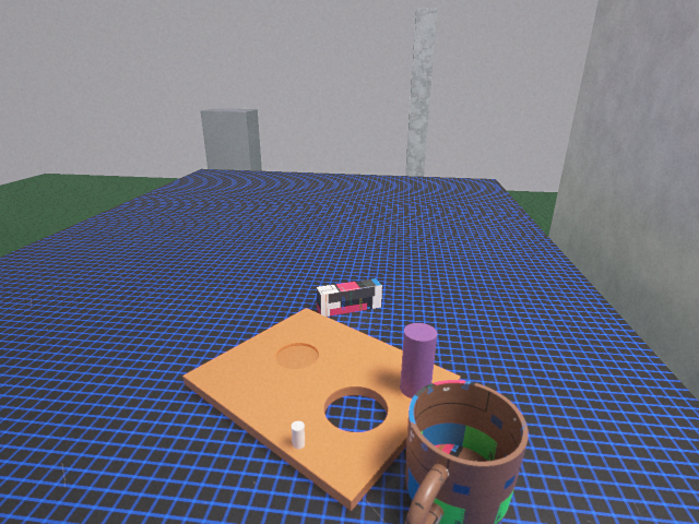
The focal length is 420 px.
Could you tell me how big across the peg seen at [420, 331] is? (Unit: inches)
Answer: 1.1 inches
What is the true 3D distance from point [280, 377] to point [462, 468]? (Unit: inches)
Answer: 7.6 inches
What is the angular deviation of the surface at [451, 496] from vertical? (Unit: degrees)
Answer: 2°
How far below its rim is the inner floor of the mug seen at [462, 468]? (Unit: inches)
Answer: 2.3 inches
